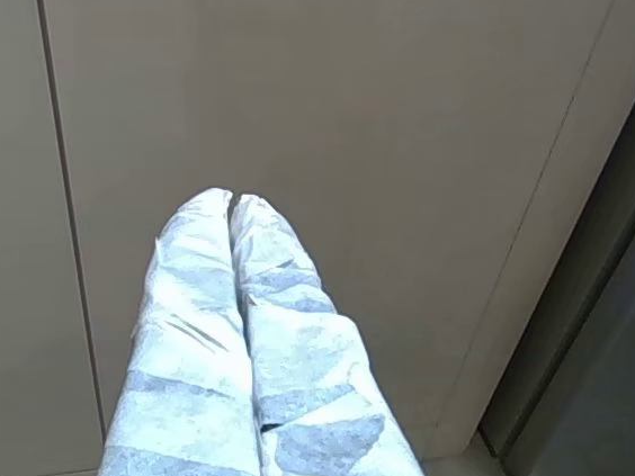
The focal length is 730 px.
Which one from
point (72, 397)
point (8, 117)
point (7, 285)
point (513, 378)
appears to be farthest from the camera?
point (513, 378)

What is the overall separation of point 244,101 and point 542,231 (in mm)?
374

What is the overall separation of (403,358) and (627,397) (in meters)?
0.260

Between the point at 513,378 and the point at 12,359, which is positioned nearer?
the point at 12,359

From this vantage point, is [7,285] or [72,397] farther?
[72,397]

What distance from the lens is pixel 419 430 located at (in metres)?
1.033

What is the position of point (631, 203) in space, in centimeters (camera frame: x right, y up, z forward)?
(29.6, 3.3, 78.6)

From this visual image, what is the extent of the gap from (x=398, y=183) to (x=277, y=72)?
17.9cm

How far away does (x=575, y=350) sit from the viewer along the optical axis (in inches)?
35.58

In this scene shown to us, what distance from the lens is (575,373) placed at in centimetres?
90.7

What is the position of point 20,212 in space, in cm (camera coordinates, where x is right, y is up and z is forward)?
(-26.1, 2.4, 61.0)

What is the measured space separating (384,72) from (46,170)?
292 millimetres

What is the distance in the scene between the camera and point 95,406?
82.3 cm

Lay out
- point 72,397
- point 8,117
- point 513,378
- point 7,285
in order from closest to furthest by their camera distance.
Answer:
1. point 8,117
2. point 7,285
3. point 72,397
4. point 513,378

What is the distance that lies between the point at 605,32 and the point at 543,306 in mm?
372

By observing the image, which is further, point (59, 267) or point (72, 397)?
point (72, 397)

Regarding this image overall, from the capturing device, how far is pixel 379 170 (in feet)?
2.286

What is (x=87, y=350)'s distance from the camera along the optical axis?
75.7 centimetres

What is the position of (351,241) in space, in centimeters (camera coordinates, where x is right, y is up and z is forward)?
(3.0, -0.4, 75.1)

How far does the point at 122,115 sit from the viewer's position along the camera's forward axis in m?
0.578

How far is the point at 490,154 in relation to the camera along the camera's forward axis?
28.46 inches

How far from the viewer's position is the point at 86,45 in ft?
1.734

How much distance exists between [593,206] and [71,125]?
0.558 metres
